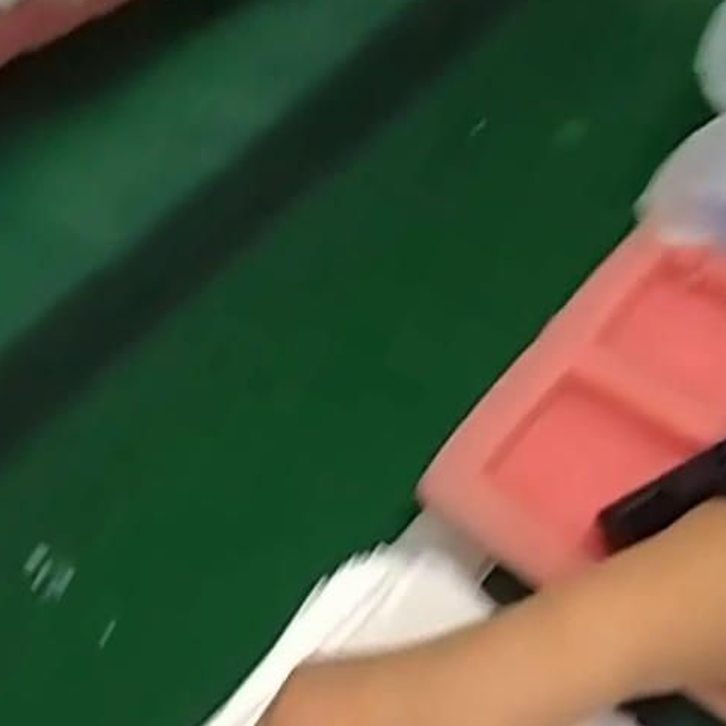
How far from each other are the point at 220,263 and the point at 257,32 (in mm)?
297

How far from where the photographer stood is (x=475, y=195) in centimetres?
58.2

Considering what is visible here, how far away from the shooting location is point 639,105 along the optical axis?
743 millimetres

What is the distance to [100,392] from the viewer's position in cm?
54.2

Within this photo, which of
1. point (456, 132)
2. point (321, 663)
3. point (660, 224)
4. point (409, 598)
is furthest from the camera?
point (456, 132)

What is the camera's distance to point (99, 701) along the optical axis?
54.1 centimetres

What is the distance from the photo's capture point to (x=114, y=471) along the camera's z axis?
1.787 feet

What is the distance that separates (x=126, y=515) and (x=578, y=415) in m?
0.228

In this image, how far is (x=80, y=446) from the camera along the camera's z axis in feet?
1.785

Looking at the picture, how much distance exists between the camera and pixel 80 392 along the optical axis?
54.2cm

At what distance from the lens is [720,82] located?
52.6cm

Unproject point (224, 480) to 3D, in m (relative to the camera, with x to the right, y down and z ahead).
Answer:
(-0.068, 0.058, 0.546)

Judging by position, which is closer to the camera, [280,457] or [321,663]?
[321,663]

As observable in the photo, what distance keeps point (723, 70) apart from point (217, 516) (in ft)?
1.092

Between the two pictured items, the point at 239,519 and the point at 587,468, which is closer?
the point at 587,468

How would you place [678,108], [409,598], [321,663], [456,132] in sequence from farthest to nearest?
[678,108] → [456,132] → [409,598] → [321,663]

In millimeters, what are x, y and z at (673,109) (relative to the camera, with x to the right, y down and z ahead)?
(214, -174, 739)

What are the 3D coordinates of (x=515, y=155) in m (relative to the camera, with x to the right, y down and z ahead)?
(0.083, -0.113, 0.590)

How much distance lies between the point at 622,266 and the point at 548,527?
0.439 ft

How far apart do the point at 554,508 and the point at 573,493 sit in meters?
0.011

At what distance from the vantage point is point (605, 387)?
481 mm

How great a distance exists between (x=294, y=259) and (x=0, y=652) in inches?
9.35

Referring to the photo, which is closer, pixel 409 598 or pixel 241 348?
pixel 409 598
